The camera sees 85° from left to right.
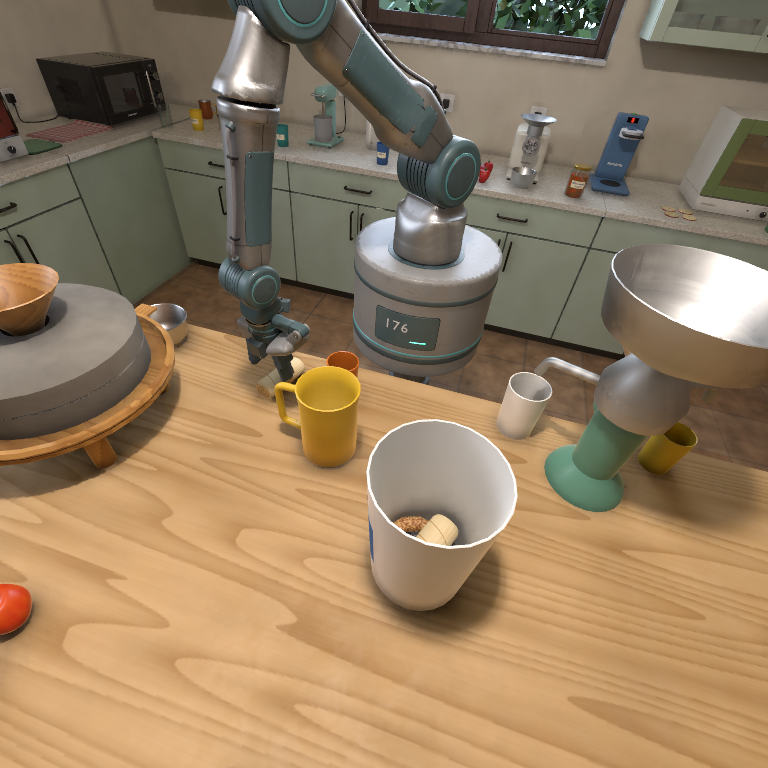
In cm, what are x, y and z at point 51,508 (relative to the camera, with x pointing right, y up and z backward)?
(-55.3, -20.7, -69.8)

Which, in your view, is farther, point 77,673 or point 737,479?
point 737,479

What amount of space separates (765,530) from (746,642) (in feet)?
0.788

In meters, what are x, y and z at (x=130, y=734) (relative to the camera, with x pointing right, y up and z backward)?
(-0.303, -0.418, -0.501)

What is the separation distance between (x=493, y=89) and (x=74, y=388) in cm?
248.8

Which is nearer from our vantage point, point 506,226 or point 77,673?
point 77,673

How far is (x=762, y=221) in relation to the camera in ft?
6.408

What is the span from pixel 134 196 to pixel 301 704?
267.4cm

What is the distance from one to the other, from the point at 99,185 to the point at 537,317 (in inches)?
95.13

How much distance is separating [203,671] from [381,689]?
235mm

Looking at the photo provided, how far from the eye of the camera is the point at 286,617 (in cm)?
60.4

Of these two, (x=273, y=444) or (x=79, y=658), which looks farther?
(x=273, y=444)

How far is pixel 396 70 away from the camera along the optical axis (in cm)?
62.3

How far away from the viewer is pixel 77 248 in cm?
211.1

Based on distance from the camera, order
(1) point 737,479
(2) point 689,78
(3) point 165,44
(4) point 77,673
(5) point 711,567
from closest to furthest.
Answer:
(4) point 77,673
(5) point 711,567
(1) point 737,479
(2) point 689,78
(3) point 165,44

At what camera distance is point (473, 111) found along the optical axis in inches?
91.96

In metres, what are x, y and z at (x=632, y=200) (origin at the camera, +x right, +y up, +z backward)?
(1.207, 0.891, -2.038)

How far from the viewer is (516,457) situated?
2.772 feet

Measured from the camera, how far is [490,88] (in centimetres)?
224.7

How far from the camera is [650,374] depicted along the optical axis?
60.1cm

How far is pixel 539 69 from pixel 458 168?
1.934 metres

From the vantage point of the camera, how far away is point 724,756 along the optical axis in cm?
52.5

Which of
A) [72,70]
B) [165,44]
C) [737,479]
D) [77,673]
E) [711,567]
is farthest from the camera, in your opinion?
[165,44]
